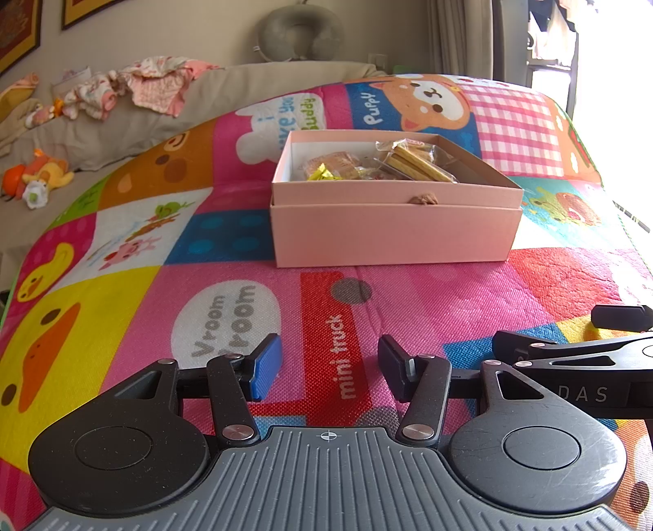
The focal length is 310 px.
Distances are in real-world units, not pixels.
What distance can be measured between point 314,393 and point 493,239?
0.185 meters

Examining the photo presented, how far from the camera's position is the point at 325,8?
857 millimetres

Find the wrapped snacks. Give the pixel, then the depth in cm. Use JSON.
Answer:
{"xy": [416, 163], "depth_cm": 26.3}

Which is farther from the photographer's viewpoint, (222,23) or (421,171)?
(222,23)

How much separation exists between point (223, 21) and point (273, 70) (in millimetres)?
396

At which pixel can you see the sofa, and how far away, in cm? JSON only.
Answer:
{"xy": [229, 90], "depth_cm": 88.0}

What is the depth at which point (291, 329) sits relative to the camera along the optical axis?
17.9 centimetres

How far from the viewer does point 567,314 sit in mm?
184

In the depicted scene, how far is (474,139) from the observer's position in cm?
39.9

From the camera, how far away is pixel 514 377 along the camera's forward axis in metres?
0.076

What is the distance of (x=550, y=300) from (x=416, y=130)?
304mm

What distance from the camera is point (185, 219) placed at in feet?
0.981

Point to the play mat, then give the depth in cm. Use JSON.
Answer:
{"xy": [429, 311], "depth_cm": 19.3}

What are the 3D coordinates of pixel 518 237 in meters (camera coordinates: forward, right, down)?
(0.275, 0.197, -0.035)

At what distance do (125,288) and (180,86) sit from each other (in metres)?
0.993

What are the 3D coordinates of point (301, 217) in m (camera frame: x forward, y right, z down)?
(0.206, -0.020, -0.036)

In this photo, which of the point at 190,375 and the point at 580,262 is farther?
the point at 580,262

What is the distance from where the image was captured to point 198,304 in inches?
7.62

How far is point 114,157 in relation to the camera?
3.097 ft

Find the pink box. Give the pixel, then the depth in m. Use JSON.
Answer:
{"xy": [396, 235], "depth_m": 0.218}

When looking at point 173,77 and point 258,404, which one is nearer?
point 258,404
